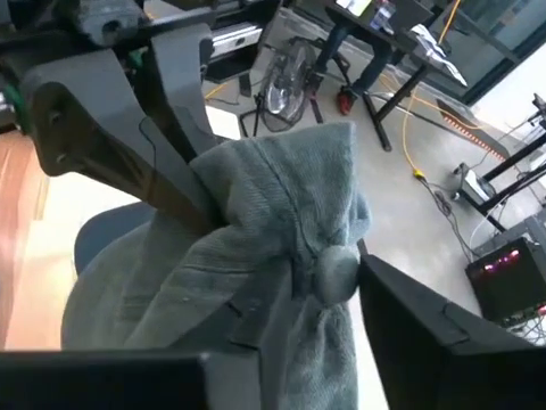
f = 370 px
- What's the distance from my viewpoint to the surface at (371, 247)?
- 2.31 m
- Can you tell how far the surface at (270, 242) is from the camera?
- 0.12 m
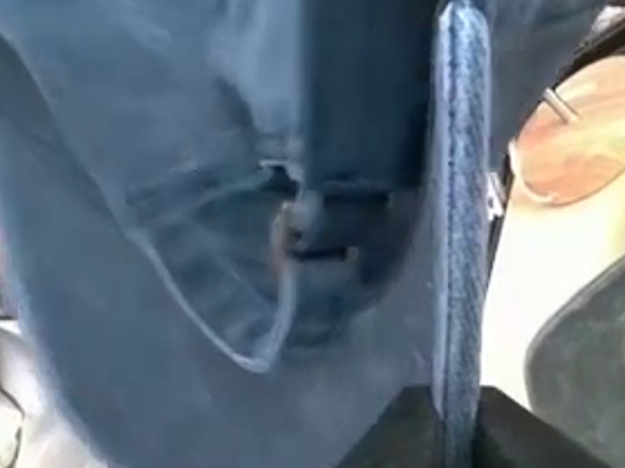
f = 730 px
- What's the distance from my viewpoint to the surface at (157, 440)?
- 0.18 m
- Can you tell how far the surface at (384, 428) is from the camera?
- 0.09 m
